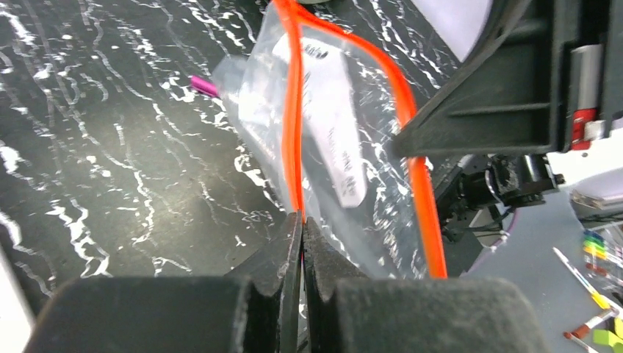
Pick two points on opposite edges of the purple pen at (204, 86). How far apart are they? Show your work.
Real size ≈ 3.6 cm
Edge pixels: (191, 80), (217, 93)
Apparent size = sqrt((217 - 191)^2 + (93 - 80)^2) = 29 px
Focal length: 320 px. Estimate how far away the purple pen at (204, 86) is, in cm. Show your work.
Distance = focal length * real size / apparent size = 320 * 3.6 / 29 = 39.7 cm
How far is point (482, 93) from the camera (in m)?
0.173
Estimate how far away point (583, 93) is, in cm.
14.9
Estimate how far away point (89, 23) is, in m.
0.381
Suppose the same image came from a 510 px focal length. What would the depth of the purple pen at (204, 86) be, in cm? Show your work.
Distance = focal length * real size / apparent size = 510 * 3.6 / 29 = 63.3 cm
